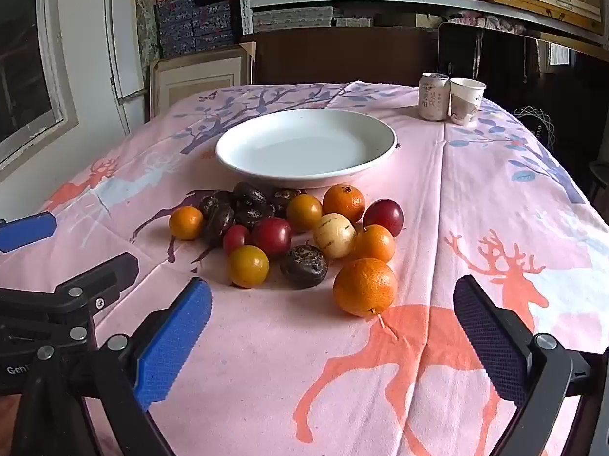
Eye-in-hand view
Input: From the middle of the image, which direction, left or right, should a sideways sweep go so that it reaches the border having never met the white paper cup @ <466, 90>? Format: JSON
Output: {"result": "left"}
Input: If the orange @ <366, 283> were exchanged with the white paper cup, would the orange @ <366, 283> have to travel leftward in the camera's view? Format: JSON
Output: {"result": "no"}
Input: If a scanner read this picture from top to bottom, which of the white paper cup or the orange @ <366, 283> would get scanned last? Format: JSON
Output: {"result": "the orange"}
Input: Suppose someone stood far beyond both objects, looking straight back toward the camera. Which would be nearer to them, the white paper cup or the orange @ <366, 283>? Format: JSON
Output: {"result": "the white paper cup"}
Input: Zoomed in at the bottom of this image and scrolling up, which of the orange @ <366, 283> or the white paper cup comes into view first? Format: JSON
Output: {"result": "the orange"}
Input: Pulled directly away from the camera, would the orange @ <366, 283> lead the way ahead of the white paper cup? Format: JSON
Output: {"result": "no"}
